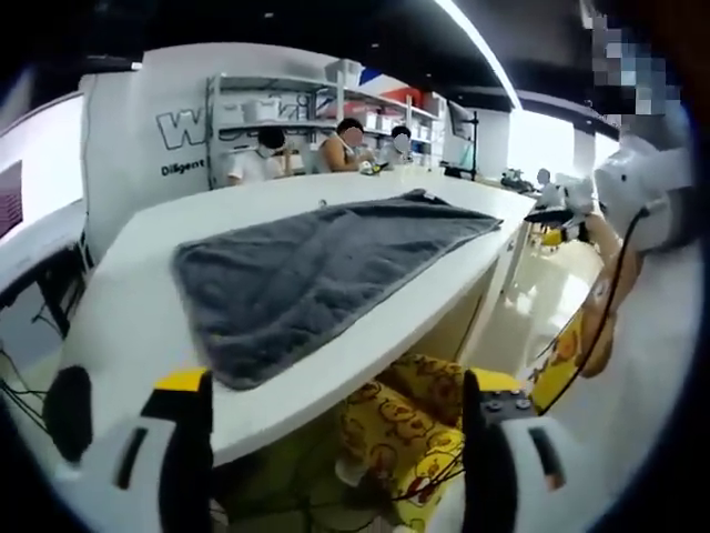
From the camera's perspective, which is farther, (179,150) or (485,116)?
(485,116)

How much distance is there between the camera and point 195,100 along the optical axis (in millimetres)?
1703

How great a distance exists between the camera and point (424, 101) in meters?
4.511

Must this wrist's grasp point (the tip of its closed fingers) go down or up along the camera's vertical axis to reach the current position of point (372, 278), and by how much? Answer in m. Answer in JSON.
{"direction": "up", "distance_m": 0.036}

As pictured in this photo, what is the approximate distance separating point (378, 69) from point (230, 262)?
499.1 cm

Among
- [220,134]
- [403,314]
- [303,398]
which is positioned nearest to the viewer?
[303,398]

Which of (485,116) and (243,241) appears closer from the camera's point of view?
(243,241)

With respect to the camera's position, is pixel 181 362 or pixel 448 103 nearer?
pixel 181 362

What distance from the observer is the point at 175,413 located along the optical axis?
0.056 metres

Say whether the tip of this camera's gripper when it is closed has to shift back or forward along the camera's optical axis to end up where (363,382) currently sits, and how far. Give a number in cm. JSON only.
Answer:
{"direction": "forward", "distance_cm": 4.7}

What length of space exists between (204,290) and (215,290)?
17mm

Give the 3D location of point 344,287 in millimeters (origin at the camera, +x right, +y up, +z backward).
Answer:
(-7, -23, -260)

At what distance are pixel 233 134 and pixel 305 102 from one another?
118.7cm

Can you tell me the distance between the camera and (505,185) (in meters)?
2.894

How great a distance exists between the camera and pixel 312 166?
2.521 m

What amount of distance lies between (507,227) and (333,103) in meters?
3.379

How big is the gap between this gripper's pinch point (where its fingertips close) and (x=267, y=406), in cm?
7.0

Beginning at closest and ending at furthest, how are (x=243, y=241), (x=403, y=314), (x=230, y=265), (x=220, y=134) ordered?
1. (x=403, y=314)
2. (x=230, y=265)
3. (x=243, y=241)
4. (x=220, y=134)

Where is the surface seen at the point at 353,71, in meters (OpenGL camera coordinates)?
(0.036, 2.973, -2.650)

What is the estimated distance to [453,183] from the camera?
1379mm

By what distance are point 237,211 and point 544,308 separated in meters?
2.334

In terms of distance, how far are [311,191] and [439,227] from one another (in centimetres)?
55.7

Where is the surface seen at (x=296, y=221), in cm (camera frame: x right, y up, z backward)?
(-10.8, 8.9, -45.2)

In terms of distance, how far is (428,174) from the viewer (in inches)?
66.35

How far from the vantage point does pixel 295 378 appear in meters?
0.154

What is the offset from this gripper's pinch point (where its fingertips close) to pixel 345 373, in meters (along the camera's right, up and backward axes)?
(-0.001, -0.029, -0.036)

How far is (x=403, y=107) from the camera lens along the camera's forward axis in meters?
3.647
